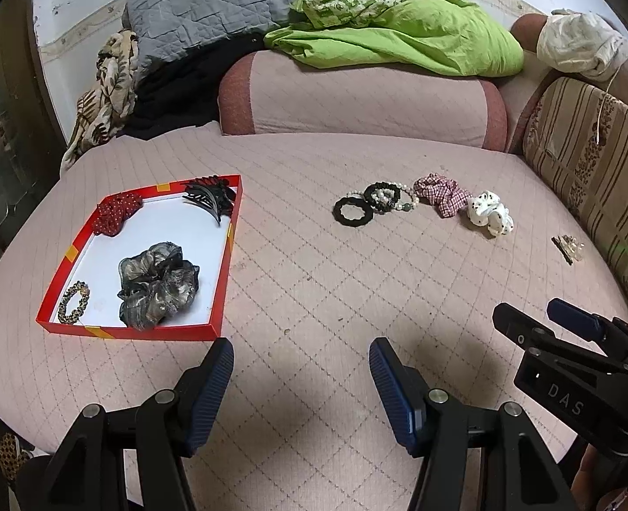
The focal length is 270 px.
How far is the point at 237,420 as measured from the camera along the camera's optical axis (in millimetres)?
182

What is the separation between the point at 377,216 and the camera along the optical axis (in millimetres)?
373

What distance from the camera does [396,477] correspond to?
151 mm

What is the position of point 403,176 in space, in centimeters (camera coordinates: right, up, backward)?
(15.8, 14.0, -44.5)

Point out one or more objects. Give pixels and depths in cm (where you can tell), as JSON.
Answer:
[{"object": "grey scrunchie", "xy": [157, 281], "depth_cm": 21.7}, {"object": "red tray", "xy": [221, 281], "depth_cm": 25.6}, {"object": "beaded bracelet", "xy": [73, 301]}, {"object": "red scrunchie", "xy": [115, 211], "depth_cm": 32.1}]

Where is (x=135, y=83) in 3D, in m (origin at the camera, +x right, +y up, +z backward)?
(-0.528, 0.537, -0.561)

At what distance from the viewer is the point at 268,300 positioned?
0.269 metres

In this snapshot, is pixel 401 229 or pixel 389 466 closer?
pixel 389 466

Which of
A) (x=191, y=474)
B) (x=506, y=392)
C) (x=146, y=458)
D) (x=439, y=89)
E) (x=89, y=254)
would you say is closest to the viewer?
(x=146, y=458)

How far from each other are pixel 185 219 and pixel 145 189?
0.385ft

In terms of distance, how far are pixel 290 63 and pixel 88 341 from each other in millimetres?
681

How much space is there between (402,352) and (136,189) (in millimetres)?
456

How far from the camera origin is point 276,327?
24.6 centimetres

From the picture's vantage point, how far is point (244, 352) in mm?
226

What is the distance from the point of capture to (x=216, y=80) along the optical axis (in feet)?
1.869

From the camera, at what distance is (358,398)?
19.8 centimetres

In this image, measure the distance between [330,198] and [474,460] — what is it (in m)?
0.372

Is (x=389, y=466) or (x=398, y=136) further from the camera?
(x=398, y=136)
